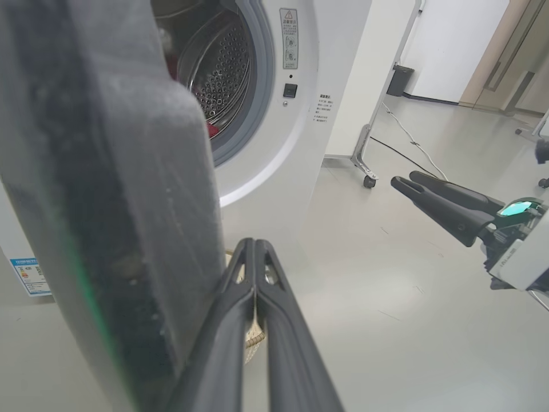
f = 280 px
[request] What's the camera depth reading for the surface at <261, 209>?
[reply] 22.6 in
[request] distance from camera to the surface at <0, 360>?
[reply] 15.6 in
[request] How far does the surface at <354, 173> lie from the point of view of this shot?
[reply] 55.5 in
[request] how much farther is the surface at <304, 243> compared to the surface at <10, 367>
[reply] 20.7 in
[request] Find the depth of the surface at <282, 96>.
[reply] 17.7 in
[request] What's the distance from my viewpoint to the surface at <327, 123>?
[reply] 19.5 in
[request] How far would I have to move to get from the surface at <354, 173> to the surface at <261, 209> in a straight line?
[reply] 37.5 in
